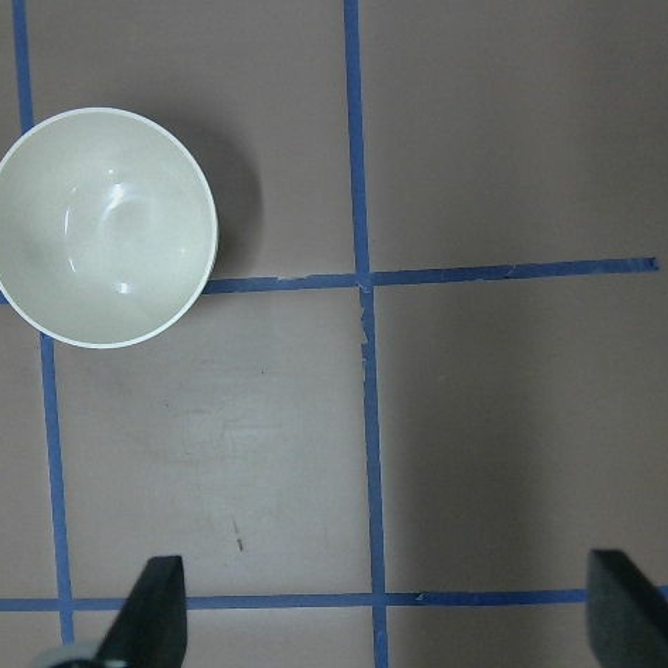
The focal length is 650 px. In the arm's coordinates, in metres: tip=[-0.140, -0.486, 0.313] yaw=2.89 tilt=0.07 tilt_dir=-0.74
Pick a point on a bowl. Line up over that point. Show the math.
Bowl: pixel (101, 227)
Where the gripper would land: (376, 378)
Gap right in the image ≈ -0.199 m
Gap up in the image ≈ 0.110 m
Image right, in the arm's axes = (cos(yaw), sin(yaw)) = (cos(2.89), sin(2.89)) = (-0.969, 0.249)
Image up, in the arm's axes = (-sin(yaw), cos(yaw)) = (-0.249, -0.969)
Move = gap right · image right + gap up · image up = -0.199 · (-0.969, 0.249) + 0.110 · (-0.249, -0.969) = (0.165, -0.156) m
Goal = tip + move = (-0.140, -0.486) + (0.165, -0.156) = (0.025, -0.642) m
Length of the move = √(0.165² + (-0.156)²) = 0.227 m
Lined up before the move (within 0.02 m)? 0.227 ≥ 0.02, so no
